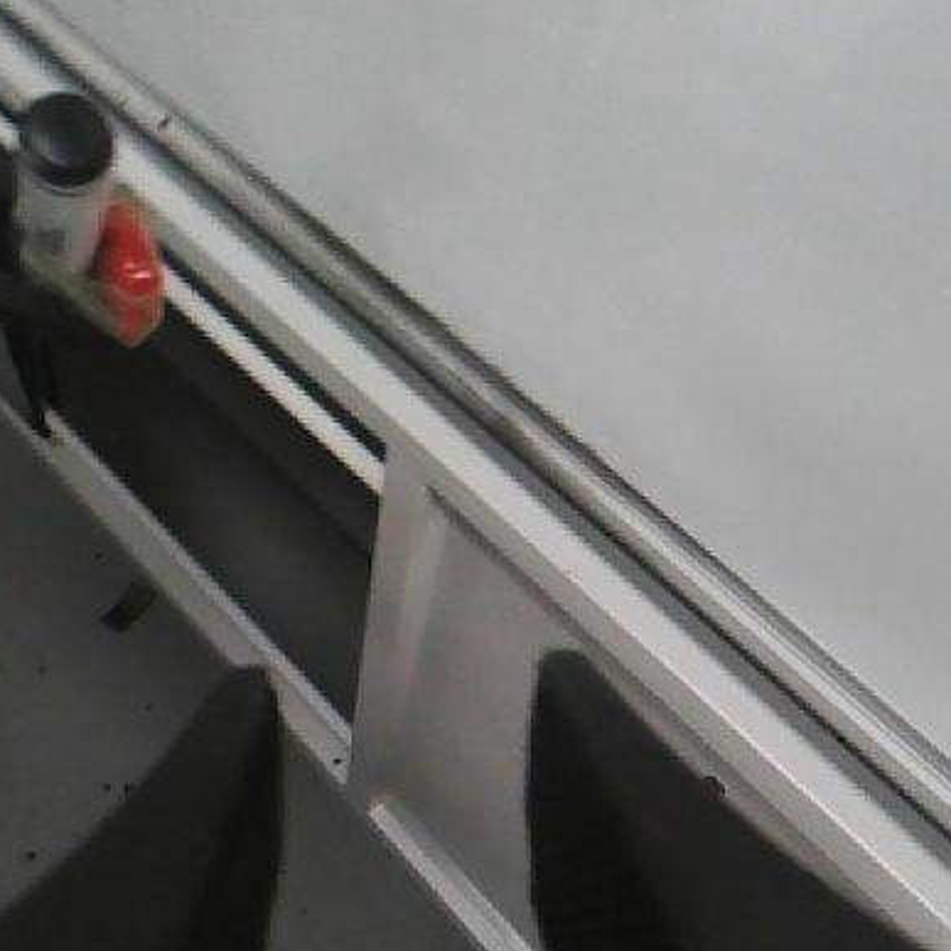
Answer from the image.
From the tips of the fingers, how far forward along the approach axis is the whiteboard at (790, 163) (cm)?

Approximately 12.8 centimeters

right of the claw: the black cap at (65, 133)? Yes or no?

No

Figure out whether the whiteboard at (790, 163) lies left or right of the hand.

Right

